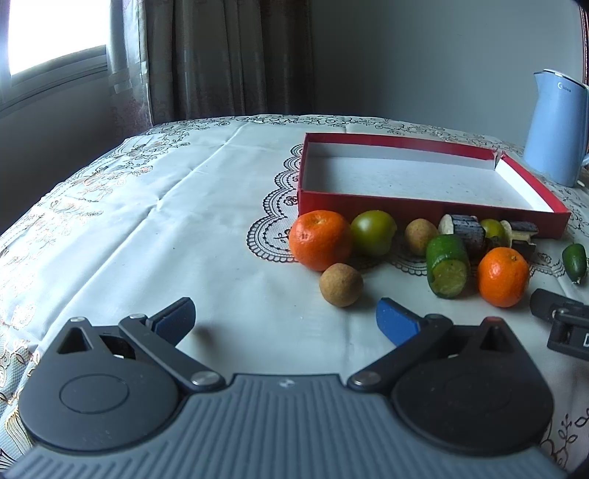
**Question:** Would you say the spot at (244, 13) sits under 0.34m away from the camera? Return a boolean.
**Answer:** false

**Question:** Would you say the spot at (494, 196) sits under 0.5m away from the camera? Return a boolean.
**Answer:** true

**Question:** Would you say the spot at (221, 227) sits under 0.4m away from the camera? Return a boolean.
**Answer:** true

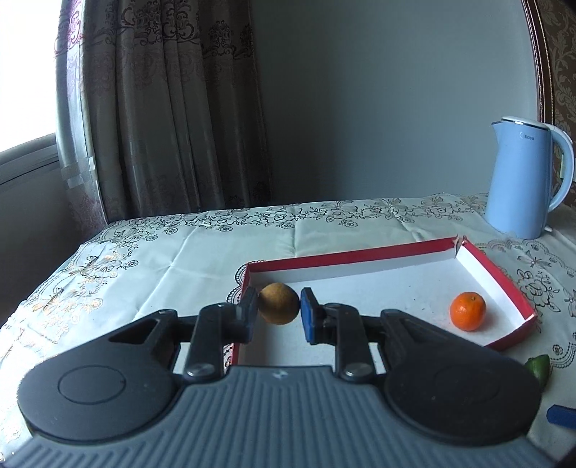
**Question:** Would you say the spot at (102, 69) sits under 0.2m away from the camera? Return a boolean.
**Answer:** false

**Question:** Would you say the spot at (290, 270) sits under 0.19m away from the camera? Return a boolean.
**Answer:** false

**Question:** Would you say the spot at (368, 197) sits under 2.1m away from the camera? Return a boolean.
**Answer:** true

